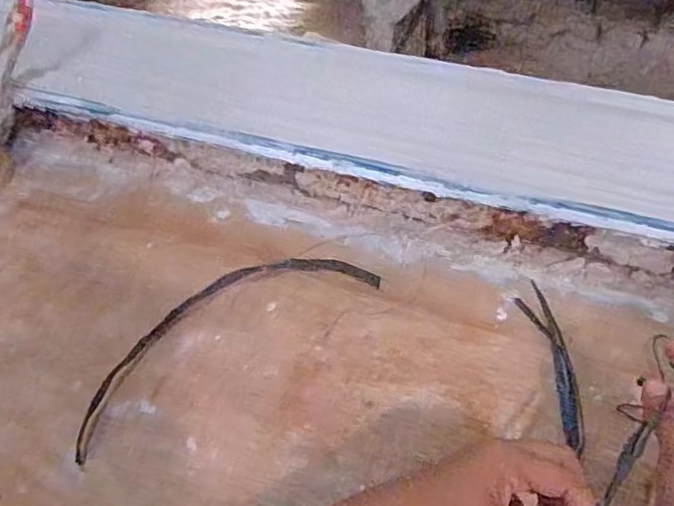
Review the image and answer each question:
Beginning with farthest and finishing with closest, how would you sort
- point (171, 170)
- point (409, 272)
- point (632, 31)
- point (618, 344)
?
point (632, 31), point (171, 170), point (409, 272), point (618, 344)

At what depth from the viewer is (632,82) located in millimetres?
2265

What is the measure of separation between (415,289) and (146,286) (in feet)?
0.788

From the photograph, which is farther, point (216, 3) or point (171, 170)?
point (216, 3)

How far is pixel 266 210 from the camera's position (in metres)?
0.598

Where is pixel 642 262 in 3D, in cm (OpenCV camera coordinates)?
(26.5, 0.8, 49.0)

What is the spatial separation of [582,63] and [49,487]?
2412 mm

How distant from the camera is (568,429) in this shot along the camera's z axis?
41.9 cm

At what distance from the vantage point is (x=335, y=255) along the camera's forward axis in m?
0.555

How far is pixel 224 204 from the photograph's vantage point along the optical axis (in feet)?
1.987

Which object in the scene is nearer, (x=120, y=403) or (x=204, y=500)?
(x=204, y=500)

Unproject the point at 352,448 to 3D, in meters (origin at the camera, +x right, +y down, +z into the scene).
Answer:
(0.012, 0.144, 0.428)

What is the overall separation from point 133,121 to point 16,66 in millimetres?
162

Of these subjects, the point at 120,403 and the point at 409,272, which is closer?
the point at 120,403

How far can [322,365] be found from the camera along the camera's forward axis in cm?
47.7

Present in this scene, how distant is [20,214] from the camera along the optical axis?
0.624 meters

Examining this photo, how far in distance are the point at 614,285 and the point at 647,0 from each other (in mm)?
2091

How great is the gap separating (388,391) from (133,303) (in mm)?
240

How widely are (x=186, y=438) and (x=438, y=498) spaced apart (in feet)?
0.691

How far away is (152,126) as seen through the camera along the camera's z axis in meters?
0.605

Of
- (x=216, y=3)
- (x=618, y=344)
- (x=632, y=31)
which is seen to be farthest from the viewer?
(x=216, y=3)

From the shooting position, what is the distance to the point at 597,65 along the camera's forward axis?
2.300 meters

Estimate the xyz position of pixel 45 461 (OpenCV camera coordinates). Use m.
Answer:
(-0.211, 0.152, 0.442)
